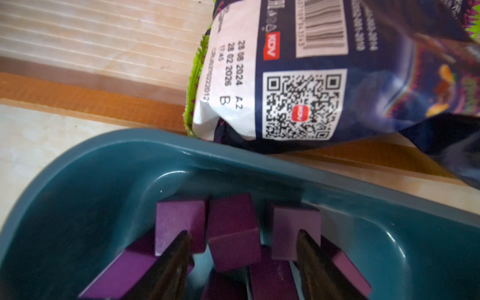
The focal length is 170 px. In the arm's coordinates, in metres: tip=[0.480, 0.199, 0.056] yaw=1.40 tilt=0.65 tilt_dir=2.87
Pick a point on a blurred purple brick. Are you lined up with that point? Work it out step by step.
Blurred purple brick: pixel (234, 228)
Going straight down, the gripper lands at: (242, 240)
Gap right in the picture ≈ -0.005 m
Gap up in the picture ≈ 0.007 m
Picture right, in the arm's axes = (cos(yaw), sin(yaw)) = (cos(1.40), sin(1.40)) = (0.170, 0.985)
Picture up, in the arm's axes = (-sin(yaw), cos(yaw)) = (-0.985, 0.170)
Move = gap right × picture right + gap up × picture up = -0.005 × (0.170, 0.985) + 0.007 × (-0.985, 0.170) = (-0.008, -0.004) m
New position = tip + move = (0.480, 0.199) + (-0.008, -0.004) = (0.472, 0.195) m
Distance to move = √((-0.008)² + (-0.004)²) = 0.009 m
Lined up (within 0.02 m)? 0.009 < 0.02, so yes
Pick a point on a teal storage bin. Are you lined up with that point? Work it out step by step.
Teal storage bin: pixel (104, 169)
Going straight down, the gripper lands at: (242, 240)
Gap right in the picture ≈ -0.068 m
Gap up in the picture ≈ 0.036 m
Picture right, in the arm's axes = (cos(yaw), sin(yaw)) = (cos(1.40), sin(1.40)) = (0.170, 0.985)
Picture up, in the arm's axes = (-sin(yaw), cos(yaw)) = (-0.985, 0.170)
Move = gap right × picture right + gap up × picture up = -0.068 × (0.170, 0.985) + 0.036 × (-0.985, 0.170) = (-0.047, -0.061) m
New position = tip + move = (0.480, 0.199) + (-0.047, -0.061) = (0.433, 0.138) m
Distance to move = √((-0.047)² + (-0.061)²) = 0.077 m
Lined up (within 0.02 m)? 0.077 ≥ 0.02, so no
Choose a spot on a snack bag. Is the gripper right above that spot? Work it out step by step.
Snack bag: pixel (311, 77)
Going straight down, the gripper lands at: (242, 240)
Gap right in the picture ≈ 0.024 m
Gap up in the picture ≈ 0.070 m
Picture right, in the arm's axes = (cos(yaw), sin(yaw)) = (cos(1.40), sin(1.40)) = (0.170, 0.985)
Picture up, in the arm's axes = (-sin(yaw), cos(yaw)) = (-0.985, 0.170)
Move = gap right × picture right + gap up × picture up = 0.024 × (0.170, 0.985) + 0.070 × (-0.985, 0.170) = (-0.065, 0.036) m
New position = tip + move = (0.480, 0.199) + (-0.065, 0.036) = (0.415, 0.235) m
Distance to move = √((-0.065)² + 0.036²) = 0.074 m
Lined up (within 0.02 m)? 0.074 ≥ 0.02, so no
